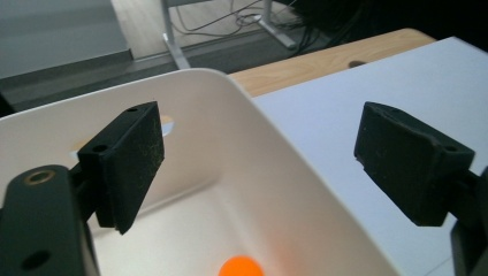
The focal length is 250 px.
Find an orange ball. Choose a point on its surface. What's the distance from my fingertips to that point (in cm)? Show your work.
Where the fingertips would meet: pixel (254, 127), depth ≈ 10.8 cm
Orange ball: pixel (239, 266), depth ≈ 22.9 cm
Ahead = object depth − fingertip depth = 22.9 − 10.8 = 12.1 cm
Right of the fingertips ≈ -0.8 cm
Down from the fingertips ≈ 12.2 cm
Total distance = √(ahead² + right² + down²) = √(12.1² + (-0.8)² + 12.2²) = 17.2 cm
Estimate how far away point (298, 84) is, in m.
0.433
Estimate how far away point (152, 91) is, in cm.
19.5
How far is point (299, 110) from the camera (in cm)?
38.9
